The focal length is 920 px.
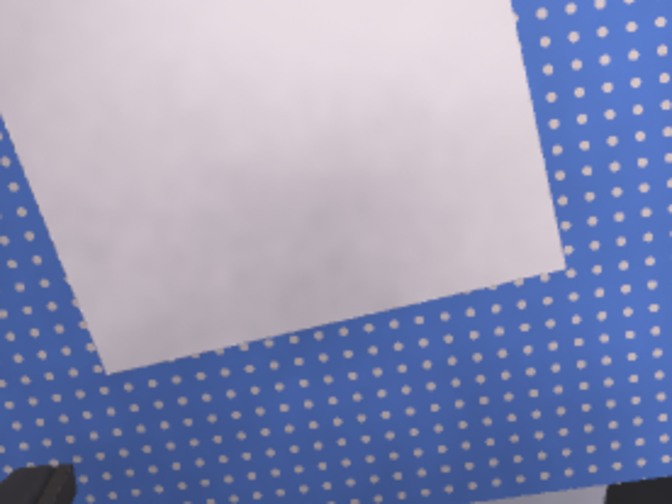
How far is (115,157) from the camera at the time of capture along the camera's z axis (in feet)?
1.378

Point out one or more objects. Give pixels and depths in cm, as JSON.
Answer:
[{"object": "box", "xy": [269, 93], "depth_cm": 40.5}]

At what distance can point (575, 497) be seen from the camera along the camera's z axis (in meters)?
0.536

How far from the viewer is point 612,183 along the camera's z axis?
45.7 centimetres

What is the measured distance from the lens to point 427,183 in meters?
0.419

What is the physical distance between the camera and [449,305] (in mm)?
488
